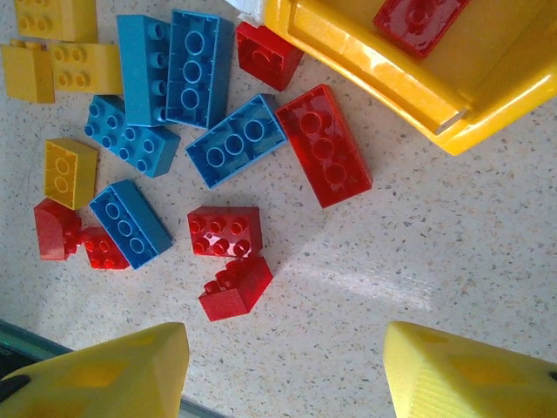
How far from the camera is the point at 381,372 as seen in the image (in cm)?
25.3

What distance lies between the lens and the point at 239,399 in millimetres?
309

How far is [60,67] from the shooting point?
237 millimetres

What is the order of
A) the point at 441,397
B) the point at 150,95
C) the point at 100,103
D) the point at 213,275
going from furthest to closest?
the point at 213,275 > the point at 100,103 > the point at 150,95 > the point at 441,397

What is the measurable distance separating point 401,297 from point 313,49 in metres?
0.165

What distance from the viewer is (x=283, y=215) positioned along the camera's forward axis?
0.239 meters

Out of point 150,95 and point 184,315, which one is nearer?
point 150,95

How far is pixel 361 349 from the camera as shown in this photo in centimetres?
25.3

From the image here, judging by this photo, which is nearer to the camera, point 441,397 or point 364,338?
point 441,397

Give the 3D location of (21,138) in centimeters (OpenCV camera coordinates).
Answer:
(-22.7, -6.5, 29.6)

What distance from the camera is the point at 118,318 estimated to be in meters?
0.327

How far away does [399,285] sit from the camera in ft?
0.748

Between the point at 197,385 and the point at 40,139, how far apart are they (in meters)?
0.262

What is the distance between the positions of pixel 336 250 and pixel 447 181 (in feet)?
0.271

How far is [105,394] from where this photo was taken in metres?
0.058

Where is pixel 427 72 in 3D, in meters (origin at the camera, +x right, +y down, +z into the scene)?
(0.067, -0.063, 0.152)

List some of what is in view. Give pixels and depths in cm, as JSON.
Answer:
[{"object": "yellow bin", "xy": [374, 74], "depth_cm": 16.0}, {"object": "red brick", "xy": [419, 17], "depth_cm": 15.5}]

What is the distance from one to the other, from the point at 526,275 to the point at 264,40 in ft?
0.666
